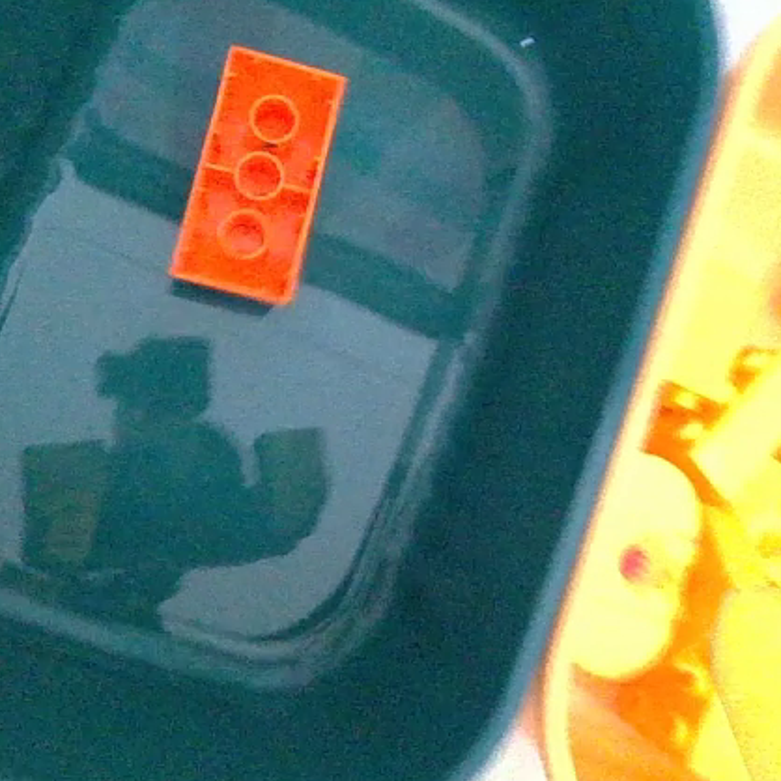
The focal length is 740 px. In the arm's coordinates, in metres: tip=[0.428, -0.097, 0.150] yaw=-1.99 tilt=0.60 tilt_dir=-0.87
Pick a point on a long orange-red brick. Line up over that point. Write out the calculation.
Long orange-red brick: at (256, 172)
Going straight down, the gripper lands at: (220, 509)
Error right in the picture ≈ 0.006 m
Error up in the picture ≈ 0.092 m
Picture right, in the arm's axes = (cos(yaw), sin(yaw)) = (cos(-1.99), sin(-1.99)) = (-0.407, -0.913)
Picture up, in the arm's axes = (-sin(yaw), cos(yaw)) = (0.913, -0.407)
Move = error right * picture right + error up * picture up = 0.006 * (-0.407, -0.913) + 0.092 * (0.913, -0.407) = (0.082, -0.043) m
New position = tip + move = (0.428, -0.097) + (0.082, -0.043) = (0.510, -0.140) m
Distance to move = sqrt(0.082^2 + (-0.043)^2) = 0.093 m
Lined up to begin with (within 0.02 m)? 0.093 >= 0.02, so no
